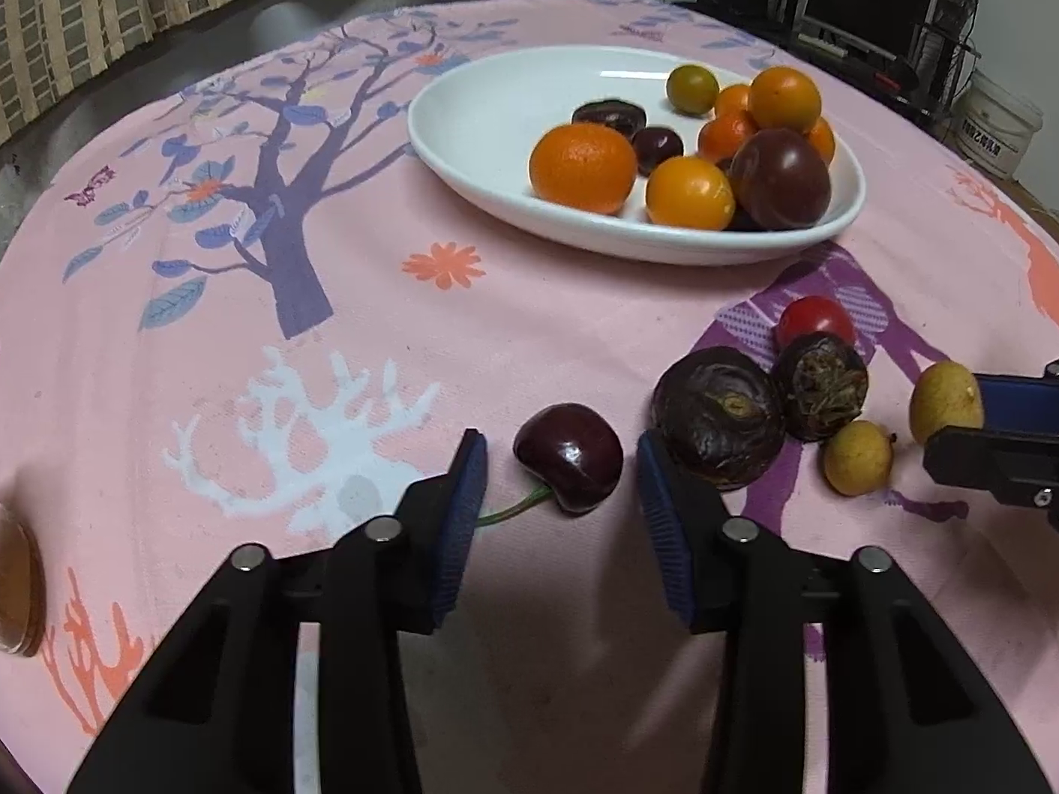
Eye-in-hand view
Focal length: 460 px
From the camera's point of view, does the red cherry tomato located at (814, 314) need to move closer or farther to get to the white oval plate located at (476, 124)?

Farther

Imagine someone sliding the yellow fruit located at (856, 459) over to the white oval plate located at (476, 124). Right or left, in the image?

Left

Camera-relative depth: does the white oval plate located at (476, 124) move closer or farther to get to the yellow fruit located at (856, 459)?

Closer

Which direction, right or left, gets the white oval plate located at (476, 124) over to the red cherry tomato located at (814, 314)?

Right

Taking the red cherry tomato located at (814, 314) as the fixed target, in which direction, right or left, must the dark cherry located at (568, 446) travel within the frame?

Right

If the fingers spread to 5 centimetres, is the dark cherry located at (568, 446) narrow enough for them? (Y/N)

Y

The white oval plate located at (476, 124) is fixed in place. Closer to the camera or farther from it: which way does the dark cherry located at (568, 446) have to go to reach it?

Farther

